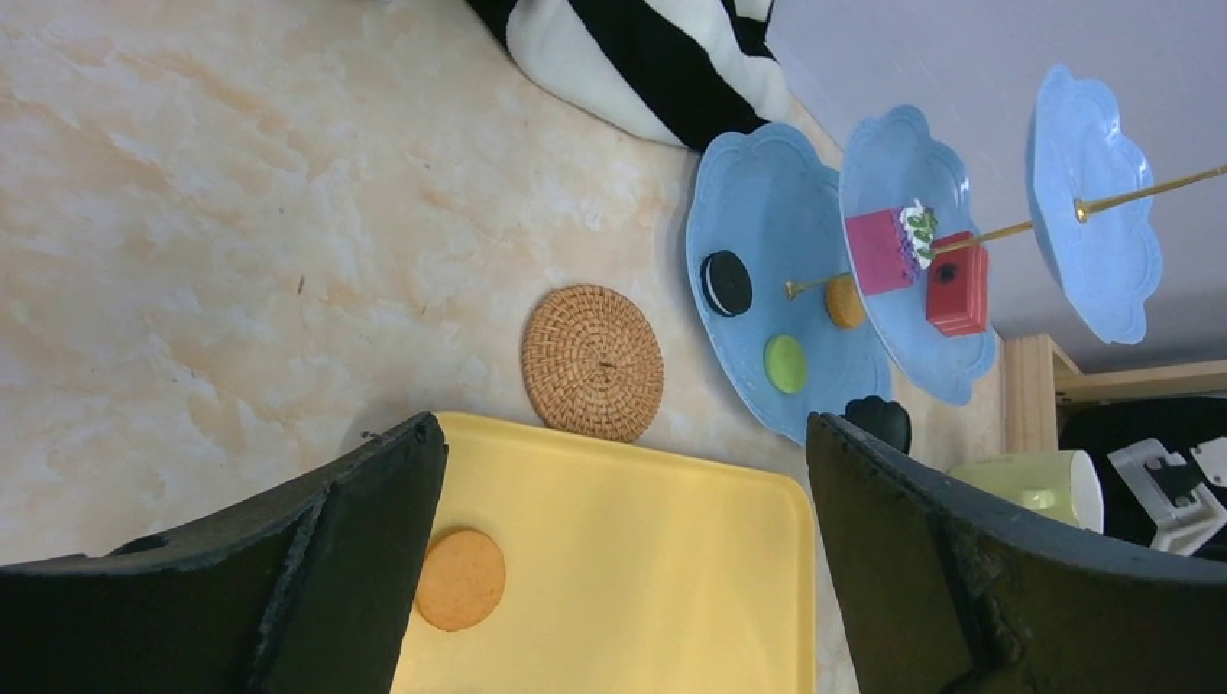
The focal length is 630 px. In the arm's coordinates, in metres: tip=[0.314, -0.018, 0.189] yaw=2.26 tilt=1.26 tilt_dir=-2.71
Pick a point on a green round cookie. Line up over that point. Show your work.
Green round cookie: at (786, 365)
Where the gripper would land: (385, 478)
Gap right in the picture ≈ 0.284 m
Gap up in the picture ≈ 0.099 m
Picture right, in the arm's axes = (cos(yaw), sin(yaw)) = (cos(2.26), sin(2.26)) = (-0.636, 0.772)
Picture up, in the arm's axes = (-sin(yaw), cos(yaw)) = (-0.772, -0.636)
Move = gap right * picture right + gap up * picture up = 0.284 * (-0.636, 0.772) + 0.099 * (-0.772, -0.636) = (-0.257, 0.156) m
New position = tip + move = (0.314, -0.018) + (-0.257, 0.156) = (0.057, 0.138) m
Length of the move = sqrt((-0.257)^2 + 0.156^2) = 0.301 m
Lined up before the move (within 0.02 m)? 0.301 >= 0.02, so no
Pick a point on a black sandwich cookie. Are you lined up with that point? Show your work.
Black sandwich cookie: at (727, 284)
Where the gripper would land: (385, 478)
Gap right in the picture ≈ 0.214 m
Gap up in the picture ≈ 0.144 m
Picture right, in the arm's axes = (cos(yaw), sin(yaw)) = (cos(2.26), sin(2.26)) = (-0.636, 0.772)
Picture up, in the arm's axes = (-sin(yaw), cos(yaw)) = (-0.772, -0.636)
Move = gap right * picture right + gap up * picture up = 0.214 * (-0.636, 0.772) + 0.144 * (-0.772, -0.636) = (-0.247, 0.074) m
New position = tip + move = (0.314, -0.018) + (-0.247, 0.074) = (0.067, 0.056) m
Length of the move = sqrt((-0.247)^2 + 0.074^2) = 0.258 m
Lined up (within 0.02 m)? 0.258 >= 0.02, so no
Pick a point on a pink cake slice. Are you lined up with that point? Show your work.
Pink cake slice: at (879, 250)
Where the gripper would land: (385, 478)
Gap right in the picture ≈ 0.220 m
Gap up in the picture ≈ 0.131 m
Picture right, in the arm's axes = (cos(yaw), sin(yaw)) = (cos(2.26), sin(2.26)) = (-0.636, 0.772)
Picture up, in the arm's axes = (-sin(yaw), cos(yaw)) = (-0.772, -0.636)
Move = gap right * picture right + gap up * picture up = 0.220 * (-0.636, 0.772) + 0.131 * (-0.772, -0.636) = (-0.241, 0.087) m
New position = tip + move = (0.314, -0.018) + (-0.241, 0.087) = (0.073, 0.069) m
Length of the move = sqrt((-0.241)^2 + 0.087^2) = 0.256 m
Lined up (within 0.02 m)? 0.256 >= 0.02, so no
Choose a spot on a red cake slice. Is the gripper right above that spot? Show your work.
Red cake slice: at (957, 284)
Where the gripper would land: (385, 478)
Gap right in the picture ≈ 0.326 m
Gap up in the picture ≈ 0.138 m
Picture right, in the arm's axes = (cos(yaw), sin(yaw)) = (cos(2.26), sin(2.26)) = (-0.636, 0.772)
Picture up, in the arm's axes = (-sin(yaw), cos(yaw)) = (-0.772, -0.636)
Move = gap right * picture right + gap up * picture up = 0.326 * (-0.636, 0.772) + 0.138 * (-0.772, -0.636) = (-0.314, 0.164) m
New position = tip + move = (0.314, -0.018) + (-0.314, 0.164) = (0.000, 0.146) m
Length of the move = sqrt((-0.314)^2 + 0.164^2) = 0.354 m
Lined up (within 0.02 m)? 0.354 >= 0.02, so no
